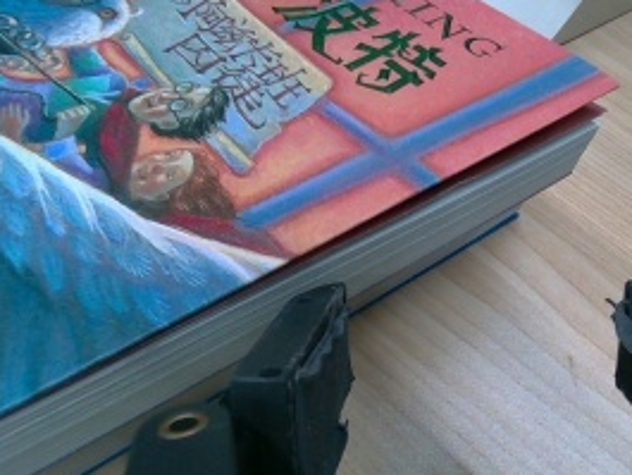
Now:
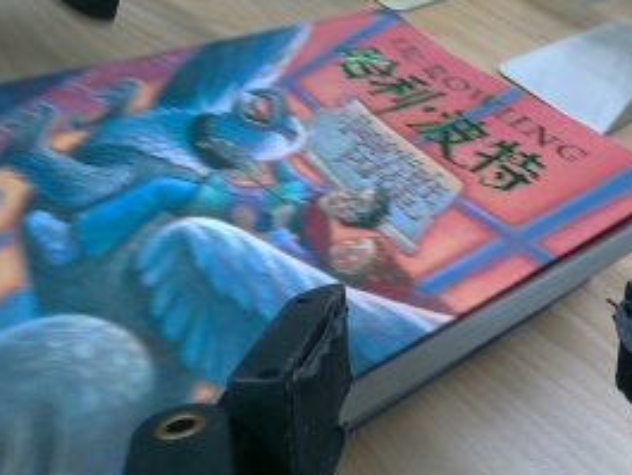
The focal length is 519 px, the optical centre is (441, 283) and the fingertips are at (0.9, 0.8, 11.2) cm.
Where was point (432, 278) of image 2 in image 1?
[265, 206]
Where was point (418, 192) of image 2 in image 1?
[269, 91]
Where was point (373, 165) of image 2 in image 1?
[215, 57]
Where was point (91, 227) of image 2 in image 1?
out of view
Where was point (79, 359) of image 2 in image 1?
out of view
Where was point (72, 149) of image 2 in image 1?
out of view
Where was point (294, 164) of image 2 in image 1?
[106, 52]
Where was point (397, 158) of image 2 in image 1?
[250, 49]
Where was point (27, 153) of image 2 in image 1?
out of view
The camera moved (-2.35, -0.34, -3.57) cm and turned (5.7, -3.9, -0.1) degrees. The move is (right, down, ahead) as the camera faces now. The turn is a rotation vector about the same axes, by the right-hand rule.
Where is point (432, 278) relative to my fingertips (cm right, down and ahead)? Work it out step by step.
Match in image 1: (265, 206)
Lens distortion: small
Without the rotation = (265, 206) rotated by (-5.7, 3.9, 0.1) degrees = (305, 259)
Shift in x = 305 - 432 = -127 px
Pixels from centre = 305 - 441 = -136 px
Depth = (focal length × move right - pixels from centre × move ahead) / shift = (519 × (-2.35) - (-136) × (-3.57)) / (-127) = (-1219.65 - 485.52) / (-127) = -1705.17 / (-127) = 13.4 cm
Right of the camera = (x - centre x) × depth / focal length = (432 - 441) × 13.4 / 519 = -0.2 cm
Down from the camera = (y - centre y) × depth / focal length = (278 - 283) × 13.4 / 519 = -0.1 cm
Offset = (right, down, depth) - fingertips = (-0.2, -0.1, 13.4) - (0.9, 0.8, 11.2) = (-1.1, -0.9, 2.2) cm
Would the fingertips close on that exact spot? no
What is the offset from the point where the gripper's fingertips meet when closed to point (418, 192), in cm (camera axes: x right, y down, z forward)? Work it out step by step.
Match in image 1: (269, 91)
Lens distortion: small
Without the rotation = (269, 91) rotated by (-5.7, 3.9, 0.1) degrees = (312, 151)
Shift in x = 312 - 418 = -106 px
Pixels from centre = 312 - 441 = -129 px
Depth = (focal length × move right - pixels from centre × move ahead) / shift = (519 × (-2.35) - (-129) × (-3.57)) / (-106) = (-1219.65 - 460.53) / (-106) = -1680.18 / (-106) = 15.9 cm
Right of the camera = (x - centre x) × depth / focal length = (418 - 441) × 15.9 / 519 = -0.7 cm
Down from the camera = (y - centre y) × depth / focal length = (192 - 283) × 15.9 / 519 = -2.8 cm
Offset = (right, down, depth) - fingertips = (-0.7, -2.8, 15.9) - (0.9, 0.8, 11.2) = (-1.6, -3.6, 4.7) cm
Would the fingertips close on that exact spot? no
